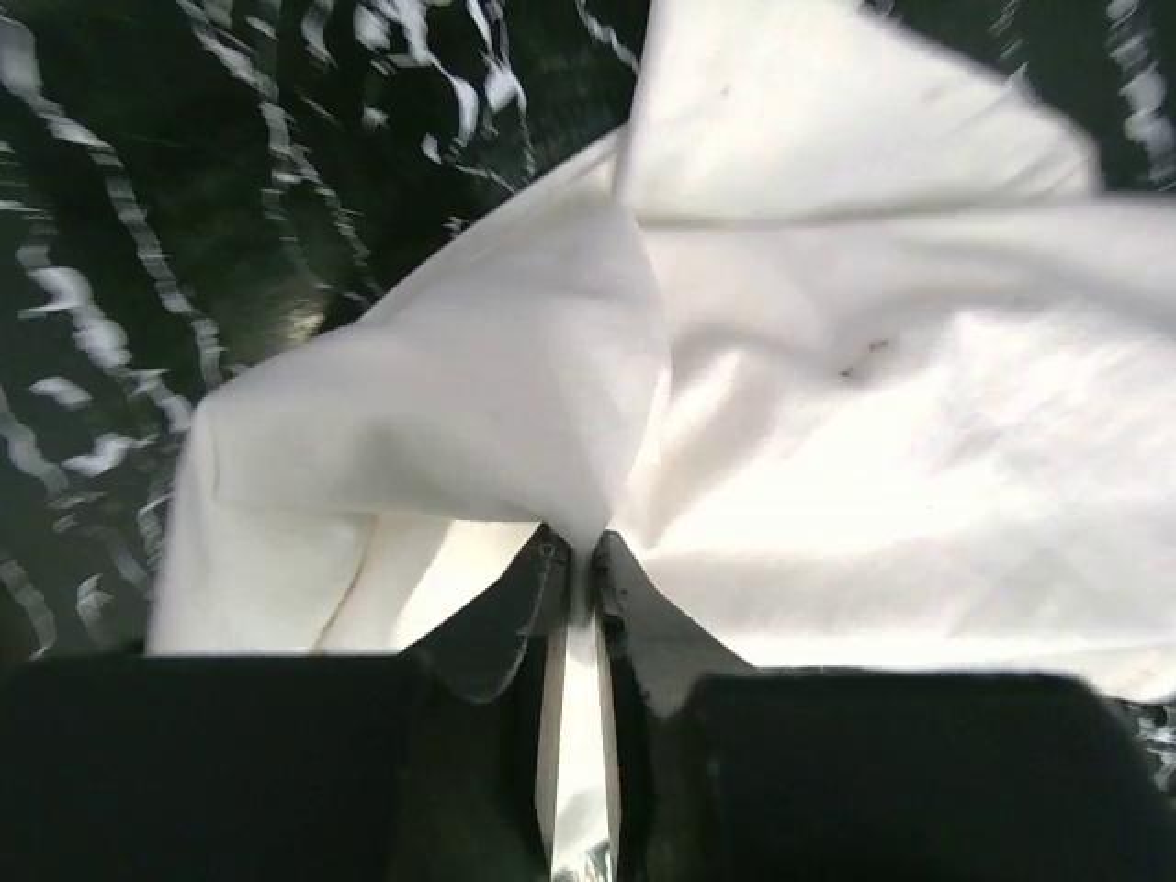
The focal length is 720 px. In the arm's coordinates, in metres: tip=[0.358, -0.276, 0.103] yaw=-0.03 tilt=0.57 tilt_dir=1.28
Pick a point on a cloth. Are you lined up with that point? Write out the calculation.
Cloth: at (822, 335)
Where the gripper would land: (542, 432)
Error right in the picture ≈ 0.072 m
Error up in the picture ≈ 0.035 m
Picture right, in the arm's axes = (cos(yaw), sin(yaw)) = (cos(-0.03), sin(-0.03)) = (1.000, -0.030)
Picture up, in the arm's axes = (-sin(yaw), cos(yaw)) = (0.030, 1.000)
Move = error right · picture right + error up · picture up = 0.072 · (1.000, -0.030) + 0.035 · (0.030, 1.000) = (0.073, 0.033) m
New position = tip + move = (0.358, -0.276) + (0.073, 0.033) = (0.431, -0.243) m
Length of the move = √(0.073² + 0.033²) = 0.080 m
Lined up (within 0.02 m)? 0.080 ≥ 0.02, so no
